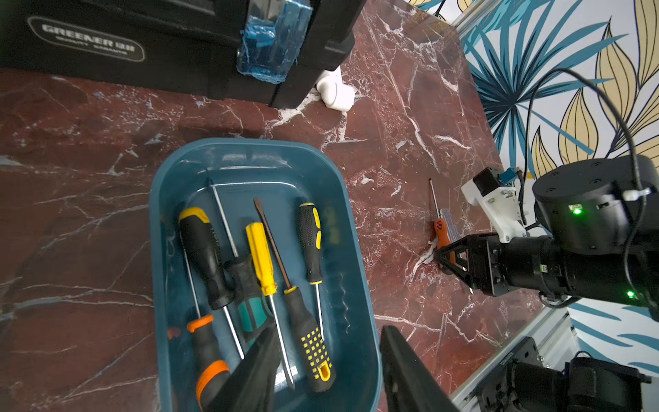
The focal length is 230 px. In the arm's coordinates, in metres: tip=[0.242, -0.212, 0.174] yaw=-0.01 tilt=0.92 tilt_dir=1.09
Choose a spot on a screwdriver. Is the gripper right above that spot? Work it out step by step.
Screwdriver: pixel (310, 344)
Where the gripper would land: (251, 309)
Error right in the picture ≈ 0.057 m
Error up in the picture ≈ -0.031 m
Picture right, in the arm's axes = (cos(yaw), sin(yaw)) = (cos(-0.01), sin(-0.01)) = (1.000, -0.010)
Picture up, in the arm's axes = (-sin(yaw), cos(yaw)) = (0.010, 1.000)
Move = error right * picture right + error up * picture up = 0.057 * (1.000, -0.010) + (-0.031) * (0.010, 1.000) = (0.057, -0.032) m
Goal = tip + move = (0.242, -0.212) + (0.057, -0.032) = (0.299, -0.244) m
Length of the move = sqrt(0.057^2 + (-0.032)^2) = 0.065 m
Lined up (within 0.02 m)? 0.065 >= 0.02, so no
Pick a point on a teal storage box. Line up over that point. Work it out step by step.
Teal storage box: pixel (285, 173)
Where the gripper would land: (251, 309)
Error right in the picture ≈ 0.025 m
Error up in the picture ≈ 0.131 m
Picture right, in the arm's axes = (cos(yaw), sin(yaw)) = (cos(-0.01), sin(-0.01)) = (1.000, -0.010)
Picture up, in the arm's axes = (-sin(yaw), cos(yaw)) = (0.010, 1.000)
Move = error right * picture right + error up * picture up = 0.025 * (1.000, -0.010) + 0.131 * (0.010, 1.000) = (0.026, 0.131) m
Goal = tip + move = (0.242, -0.212) + (0.026, 0.131) = (0.268, -0.081) m
Length of the move = sqrt(0.026^2 + 0.131^2) = 0.134 m
Lined up before moving (within 0.02 m)? 0.134 >= 0.02, so no
